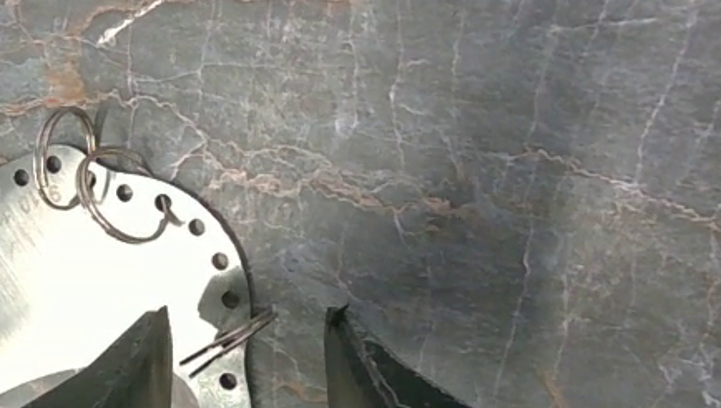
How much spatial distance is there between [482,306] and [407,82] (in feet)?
0.155

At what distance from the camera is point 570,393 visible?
148mm

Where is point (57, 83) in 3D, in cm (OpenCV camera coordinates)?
(-7.0, -2.8, 15.9)

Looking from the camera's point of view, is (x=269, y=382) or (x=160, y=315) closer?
(x=160, y=315)

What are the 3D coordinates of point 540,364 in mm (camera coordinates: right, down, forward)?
(35, 32, 148)

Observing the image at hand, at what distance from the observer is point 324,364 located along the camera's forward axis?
0.149m

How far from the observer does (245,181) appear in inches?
6.06

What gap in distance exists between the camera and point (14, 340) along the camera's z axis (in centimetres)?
17.0

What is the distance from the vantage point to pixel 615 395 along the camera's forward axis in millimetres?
147

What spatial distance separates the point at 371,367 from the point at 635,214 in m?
0.063

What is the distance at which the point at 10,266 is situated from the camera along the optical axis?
167 mm

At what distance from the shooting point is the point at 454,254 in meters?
0.148

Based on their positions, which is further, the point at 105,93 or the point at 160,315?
the point at 105,93

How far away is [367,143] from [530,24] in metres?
0.037

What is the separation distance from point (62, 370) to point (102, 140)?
0.195 feet

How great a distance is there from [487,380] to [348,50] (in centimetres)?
7.3

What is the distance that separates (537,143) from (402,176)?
2.6 cm

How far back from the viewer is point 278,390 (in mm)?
160

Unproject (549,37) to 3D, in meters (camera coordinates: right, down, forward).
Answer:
(0.034, -0.030, 0.140)

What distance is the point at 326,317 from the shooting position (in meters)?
0.151
